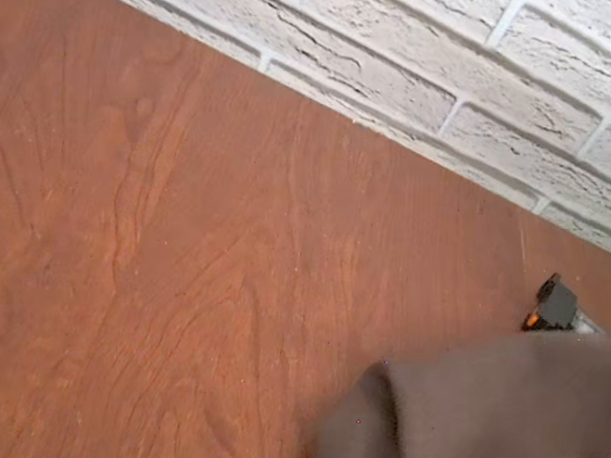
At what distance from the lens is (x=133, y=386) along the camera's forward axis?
0.362 m

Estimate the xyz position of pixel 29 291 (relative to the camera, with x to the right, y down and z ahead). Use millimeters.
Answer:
(-164, 38, 379)

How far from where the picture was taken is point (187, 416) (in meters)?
0.360

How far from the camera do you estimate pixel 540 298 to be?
21.84 inches

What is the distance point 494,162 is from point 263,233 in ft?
0.959

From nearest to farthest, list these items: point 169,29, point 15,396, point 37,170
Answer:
point 15,396 < point 37,170 < point 169,29

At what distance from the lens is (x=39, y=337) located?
362 mm

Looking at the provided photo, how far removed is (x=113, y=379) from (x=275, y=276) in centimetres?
14.3

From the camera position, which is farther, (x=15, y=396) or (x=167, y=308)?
(x=167, y=308)

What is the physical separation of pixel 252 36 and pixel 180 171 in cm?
18.1

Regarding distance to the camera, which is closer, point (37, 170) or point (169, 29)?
point (37, 170)

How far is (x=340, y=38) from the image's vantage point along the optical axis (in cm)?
61.0

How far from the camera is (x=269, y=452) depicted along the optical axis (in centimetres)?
36.2

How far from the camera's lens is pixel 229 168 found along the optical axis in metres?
0.519

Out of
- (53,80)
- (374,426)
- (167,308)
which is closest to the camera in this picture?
(374,426)

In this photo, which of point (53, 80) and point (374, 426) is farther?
point (53, 80)

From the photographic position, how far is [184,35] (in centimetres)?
61.5

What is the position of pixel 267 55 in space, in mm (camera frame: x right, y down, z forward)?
(-34, -146, 629)

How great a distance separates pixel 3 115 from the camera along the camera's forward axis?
46.6 cm

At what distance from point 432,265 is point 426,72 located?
181 millimetres

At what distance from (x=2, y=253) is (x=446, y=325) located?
0.321 m

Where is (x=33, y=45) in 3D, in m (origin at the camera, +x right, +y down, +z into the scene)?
(-0.209, -0.126, 0.527)

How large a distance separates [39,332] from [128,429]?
7.6cm
